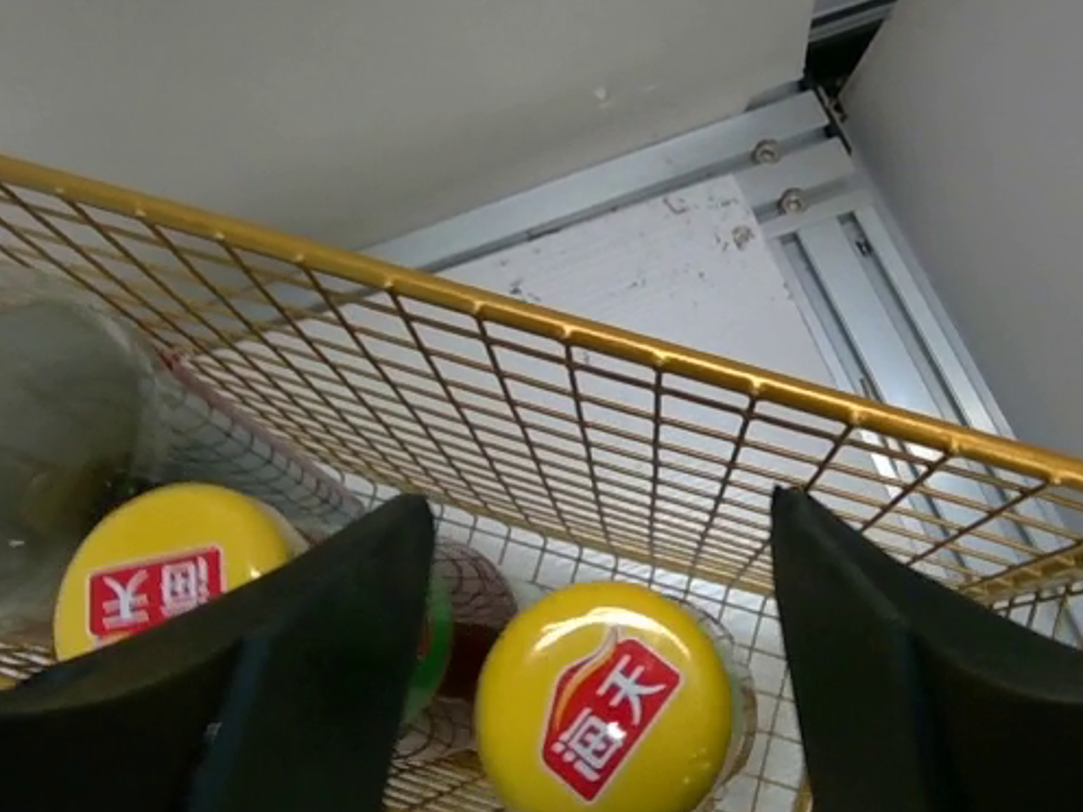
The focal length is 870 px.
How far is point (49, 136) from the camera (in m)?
0.29
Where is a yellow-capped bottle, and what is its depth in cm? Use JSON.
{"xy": [614, 697], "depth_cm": 10.6}
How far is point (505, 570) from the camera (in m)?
0.34
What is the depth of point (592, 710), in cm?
10.6
